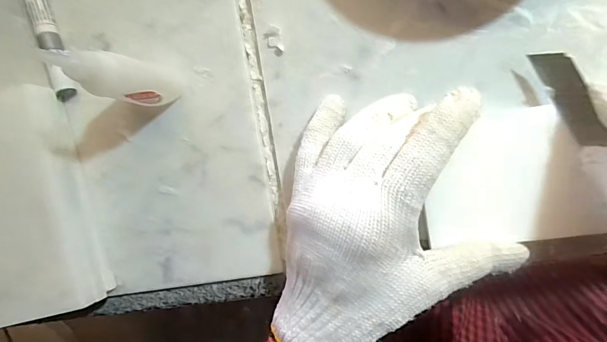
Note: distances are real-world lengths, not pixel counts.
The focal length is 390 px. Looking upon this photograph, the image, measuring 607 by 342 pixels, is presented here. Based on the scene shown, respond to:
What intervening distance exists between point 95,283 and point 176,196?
7.6cm

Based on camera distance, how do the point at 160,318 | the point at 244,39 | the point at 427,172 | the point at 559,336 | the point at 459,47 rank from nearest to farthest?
the point at 427,172 < the point at 459,47 < the point at 244,39 < the point at 559,336 < the point at 160,318

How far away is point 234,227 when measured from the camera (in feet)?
0.851

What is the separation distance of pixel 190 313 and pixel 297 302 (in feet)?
3.665

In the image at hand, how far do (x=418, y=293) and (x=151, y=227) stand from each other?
0.180m

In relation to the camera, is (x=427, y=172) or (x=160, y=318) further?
(x=160, y=318)

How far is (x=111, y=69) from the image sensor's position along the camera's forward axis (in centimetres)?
21.5

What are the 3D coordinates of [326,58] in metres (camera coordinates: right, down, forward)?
(0.015, -0.072, 0.252)

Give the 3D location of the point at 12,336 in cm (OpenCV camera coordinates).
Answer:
(-86.8, 49.4, 116.6)

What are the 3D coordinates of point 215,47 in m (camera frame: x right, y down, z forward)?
(-0.058, -0.083, 0.261)

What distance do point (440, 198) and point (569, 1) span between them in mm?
136

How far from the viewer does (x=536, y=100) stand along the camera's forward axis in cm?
23.0

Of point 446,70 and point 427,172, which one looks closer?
point 427,172

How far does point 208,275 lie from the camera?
10.37 inches

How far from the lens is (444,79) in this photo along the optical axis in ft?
0.787

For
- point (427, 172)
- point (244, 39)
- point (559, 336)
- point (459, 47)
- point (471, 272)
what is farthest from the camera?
point (559, 336)

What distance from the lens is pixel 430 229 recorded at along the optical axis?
23.3 centimetres

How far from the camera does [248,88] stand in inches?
10.29

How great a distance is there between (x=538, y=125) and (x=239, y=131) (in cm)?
18.1

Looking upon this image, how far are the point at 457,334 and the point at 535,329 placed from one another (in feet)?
0.280

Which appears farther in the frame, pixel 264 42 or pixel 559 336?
pixel 559 336

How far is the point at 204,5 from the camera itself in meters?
0.264

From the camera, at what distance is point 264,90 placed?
0.262 m
